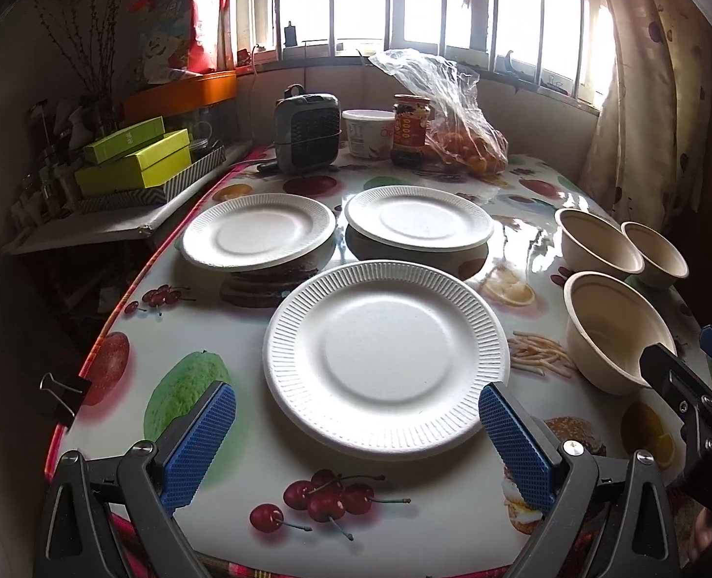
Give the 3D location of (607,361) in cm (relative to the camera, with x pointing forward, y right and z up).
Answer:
(14.1, 16.5, -4.6)

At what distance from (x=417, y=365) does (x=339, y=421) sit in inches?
2.69

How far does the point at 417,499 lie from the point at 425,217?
1.004ft

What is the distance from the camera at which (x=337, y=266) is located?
0.285 metres

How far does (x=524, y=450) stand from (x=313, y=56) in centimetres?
85.8

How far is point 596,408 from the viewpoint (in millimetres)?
161

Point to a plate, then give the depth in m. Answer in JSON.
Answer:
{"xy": [387, 358], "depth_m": 0.205}

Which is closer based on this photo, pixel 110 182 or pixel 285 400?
pixel 285 400

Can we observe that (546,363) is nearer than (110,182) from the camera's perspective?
Yes

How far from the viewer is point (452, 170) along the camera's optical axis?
0.513m

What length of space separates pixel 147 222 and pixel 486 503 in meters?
0.534

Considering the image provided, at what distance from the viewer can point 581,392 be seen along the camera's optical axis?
17.4 centimetres

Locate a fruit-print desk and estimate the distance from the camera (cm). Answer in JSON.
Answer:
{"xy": [259, 499], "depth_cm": 13.0}

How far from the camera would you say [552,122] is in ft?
2.033

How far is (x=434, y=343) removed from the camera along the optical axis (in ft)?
0.702

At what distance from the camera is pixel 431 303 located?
0.243 m

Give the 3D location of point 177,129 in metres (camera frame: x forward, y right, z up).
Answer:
(0.538, -0.415, 0.377)

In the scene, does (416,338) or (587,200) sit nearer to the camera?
(416,338)

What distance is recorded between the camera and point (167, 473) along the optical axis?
2.14 inches
